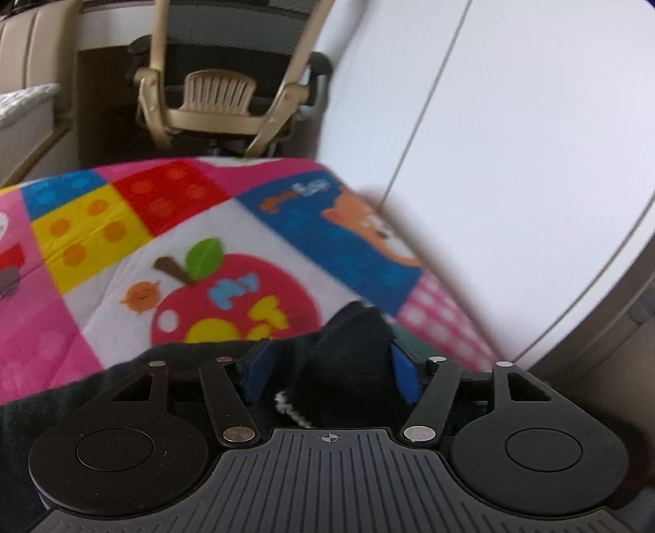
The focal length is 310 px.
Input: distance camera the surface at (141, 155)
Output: 1210 mm
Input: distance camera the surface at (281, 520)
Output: 38 mm
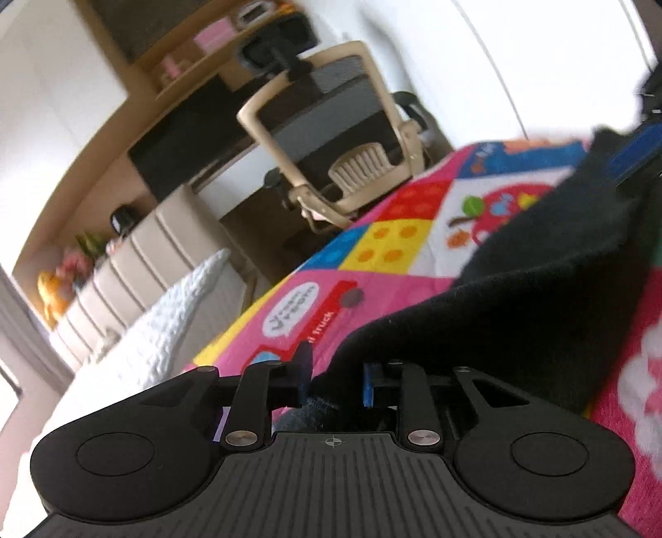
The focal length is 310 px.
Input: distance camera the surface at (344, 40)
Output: 1058 mm
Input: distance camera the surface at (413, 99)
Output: 918 mm
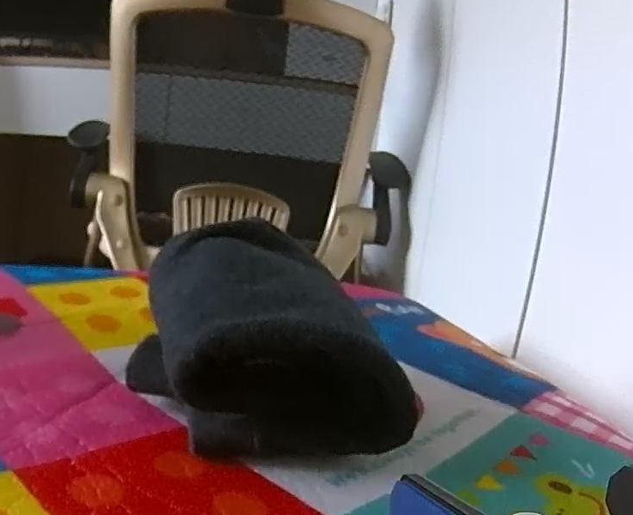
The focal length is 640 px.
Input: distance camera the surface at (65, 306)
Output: 398 mm
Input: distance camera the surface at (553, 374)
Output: 631 mm
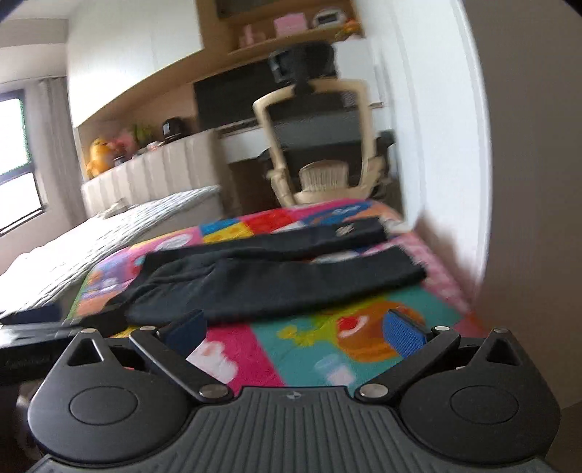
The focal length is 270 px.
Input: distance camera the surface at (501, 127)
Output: 203 mm
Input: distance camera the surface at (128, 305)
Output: 360 mm
